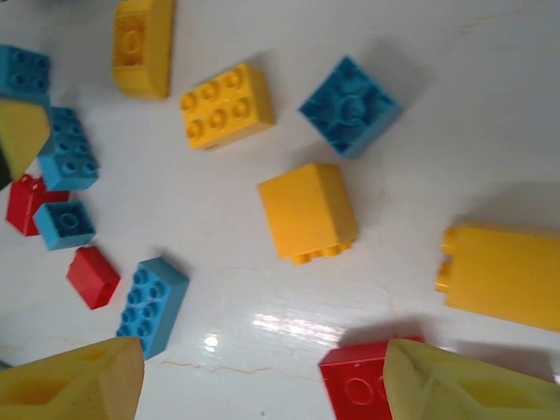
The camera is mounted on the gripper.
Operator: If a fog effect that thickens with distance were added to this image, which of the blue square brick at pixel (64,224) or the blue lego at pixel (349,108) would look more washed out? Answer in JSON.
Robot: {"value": "the blue square brick"}
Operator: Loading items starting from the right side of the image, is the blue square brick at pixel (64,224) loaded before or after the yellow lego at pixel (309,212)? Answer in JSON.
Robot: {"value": "after"}
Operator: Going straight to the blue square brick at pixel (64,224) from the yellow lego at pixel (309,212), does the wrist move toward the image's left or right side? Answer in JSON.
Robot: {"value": "left"}
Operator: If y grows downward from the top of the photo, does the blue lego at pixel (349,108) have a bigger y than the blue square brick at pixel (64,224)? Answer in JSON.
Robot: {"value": "no"}
